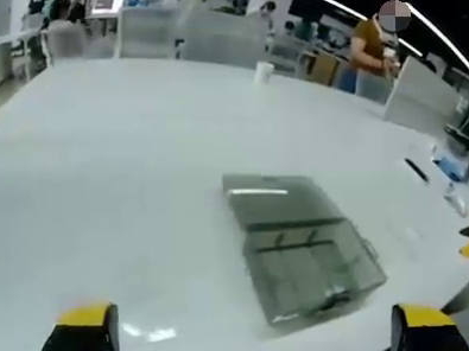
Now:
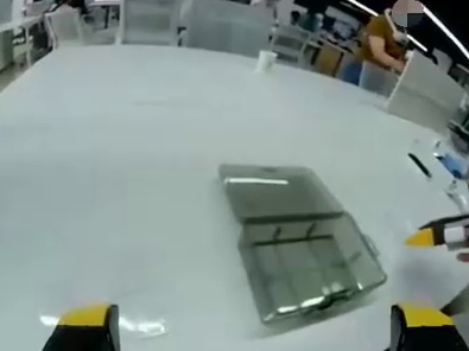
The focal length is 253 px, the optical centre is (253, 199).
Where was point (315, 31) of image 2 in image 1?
[310, 40]
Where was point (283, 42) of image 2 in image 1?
[279, 52]
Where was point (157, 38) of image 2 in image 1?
[155, 51]
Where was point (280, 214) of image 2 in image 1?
[283, 221]
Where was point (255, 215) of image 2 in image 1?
[259, 222]
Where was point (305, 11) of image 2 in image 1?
[300, 20]
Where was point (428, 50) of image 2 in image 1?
[422, 55]
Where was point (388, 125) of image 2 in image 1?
[385, 131]
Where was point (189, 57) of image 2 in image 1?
[188, 70]
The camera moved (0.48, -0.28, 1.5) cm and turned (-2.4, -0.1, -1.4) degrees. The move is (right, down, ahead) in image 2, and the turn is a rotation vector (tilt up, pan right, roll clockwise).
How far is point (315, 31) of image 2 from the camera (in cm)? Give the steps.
In image 1: (310, 40)
Lens distortion: too large to triangulate
Estimated depth ≈ 332.0 cm
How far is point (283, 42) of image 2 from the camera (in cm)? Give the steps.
In image 1: (279, 52)
Lens distortion: too large to triangulate
Estimated depth ≈ 257.4 cm
